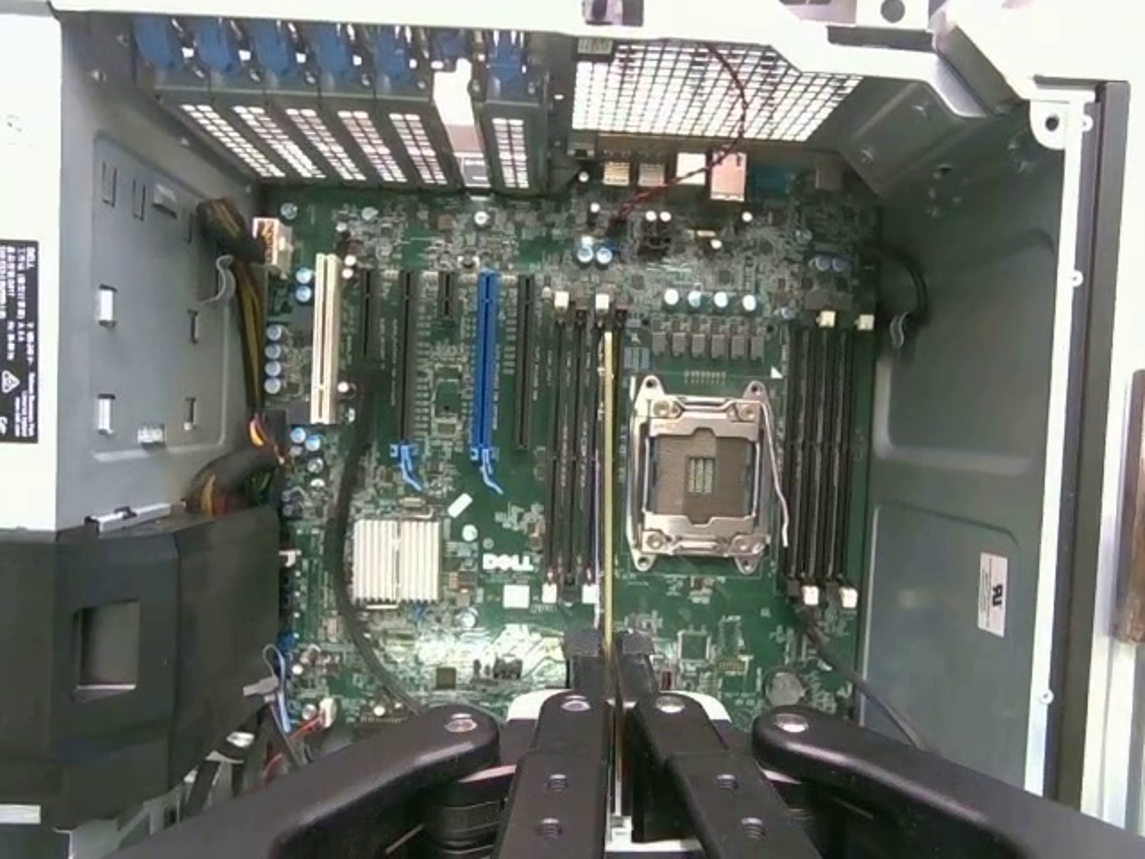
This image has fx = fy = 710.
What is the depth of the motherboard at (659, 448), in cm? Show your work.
Real span ≈ 30.3 cm
Endpoints: (290, 447), (866, 450)
Span in the image = √((866 - 290)² + (450 - 447)²) = 576 px
Depth = focal length × real span / span in the image = 710 × 30.3 / 576 = 37.3 cm
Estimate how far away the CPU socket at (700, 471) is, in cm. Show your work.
Real span ≈ 8.3 cm
Endpoints: (698, 555), (703, 398)
Span in the image = √((703 - 698)² + (555 - 398)²) = 157 px
Depth = focal length × real span / span in the image = 710 × 8.3 / 157 = 37.5 cm
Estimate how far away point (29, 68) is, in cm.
21.8
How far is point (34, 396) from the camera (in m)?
0.22
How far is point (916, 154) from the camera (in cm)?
28.2
